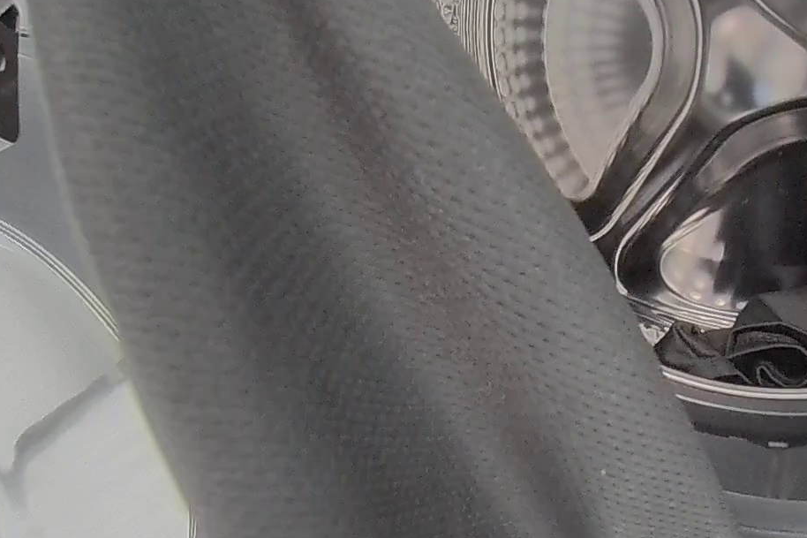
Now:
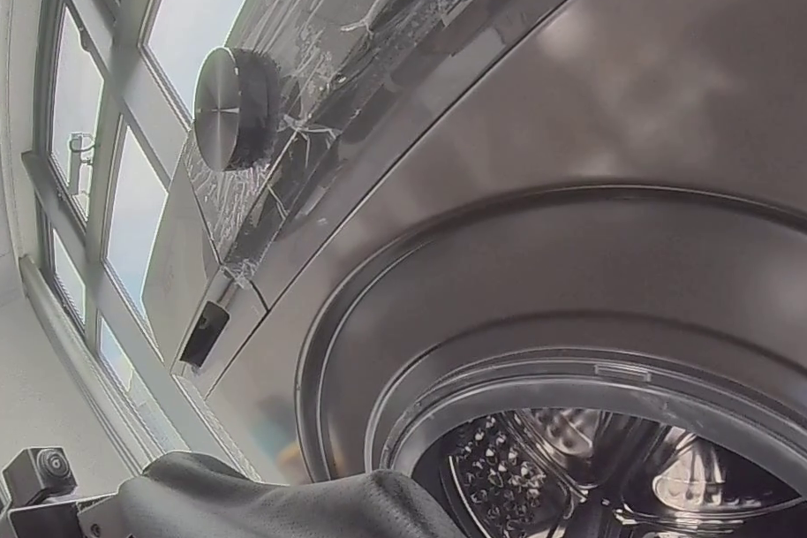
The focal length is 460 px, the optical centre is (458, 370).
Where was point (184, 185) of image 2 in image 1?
out of view
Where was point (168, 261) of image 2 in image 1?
out of view
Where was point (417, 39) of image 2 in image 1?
out of view
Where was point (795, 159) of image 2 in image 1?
out of view
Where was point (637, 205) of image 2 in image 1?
out of view
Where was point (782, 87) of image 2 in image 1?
out of view
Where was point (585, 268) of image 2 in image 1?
out of view
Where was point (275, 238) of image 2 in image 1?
out of view
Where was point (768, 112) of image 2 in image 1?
out of view
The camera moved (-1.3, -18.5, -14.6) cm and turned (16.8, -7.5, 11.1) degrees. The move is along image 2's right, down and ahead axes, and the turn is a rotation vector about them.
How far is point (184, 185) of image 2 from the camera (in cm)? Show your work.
Same point in image 1: out of view, so can't triangulate
Depth by eye ≈ 25.9 cm
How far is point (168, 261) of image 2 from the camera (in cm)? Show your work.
Same point in image 1: out of view, so can't triangulate
Depth by eye ≈ 31.3 cm
